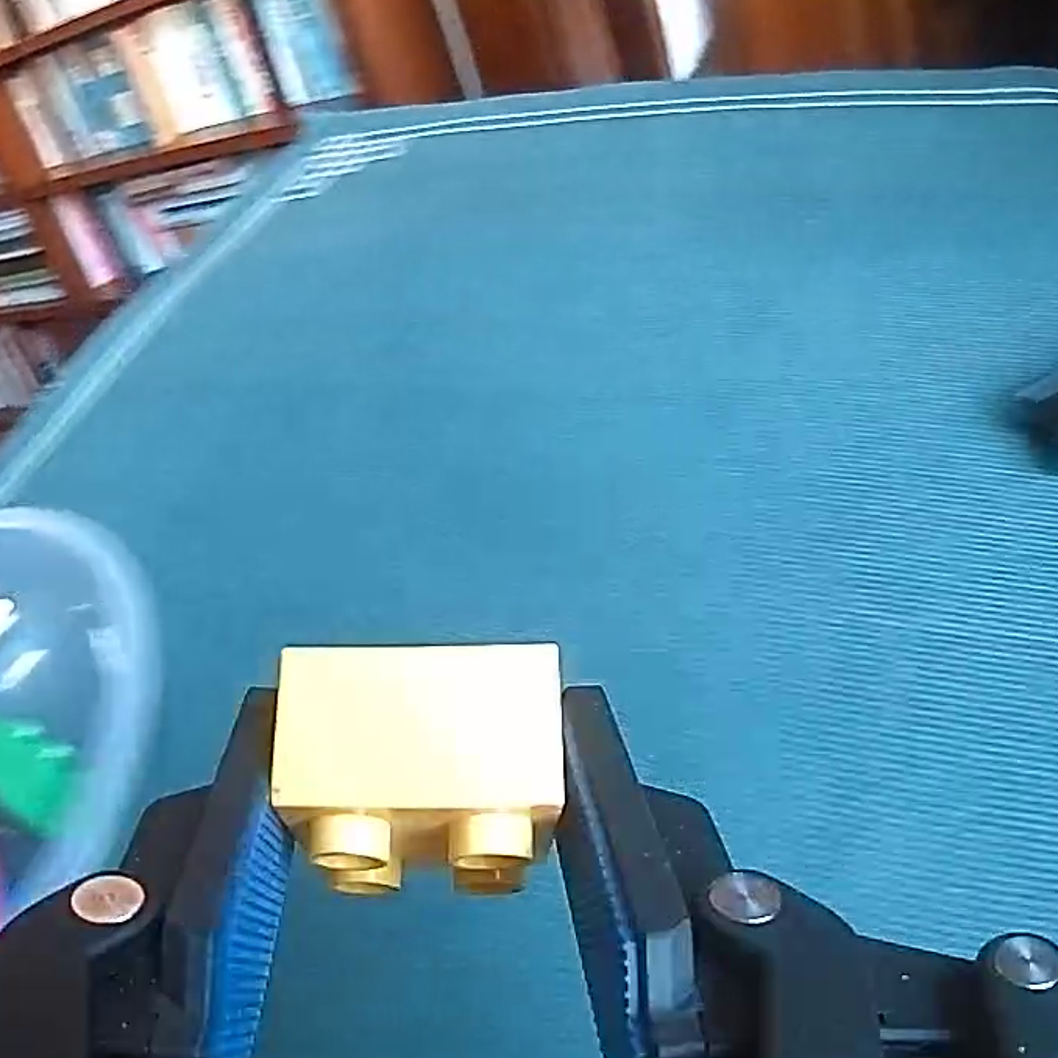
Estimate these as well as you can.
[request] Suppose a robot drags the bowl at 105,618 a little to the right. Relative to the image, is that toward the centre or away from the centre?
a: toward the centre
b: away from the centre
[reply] a
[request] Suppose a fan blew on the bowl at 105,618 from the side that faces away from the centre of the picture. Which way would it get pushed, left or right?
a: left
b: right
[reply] b
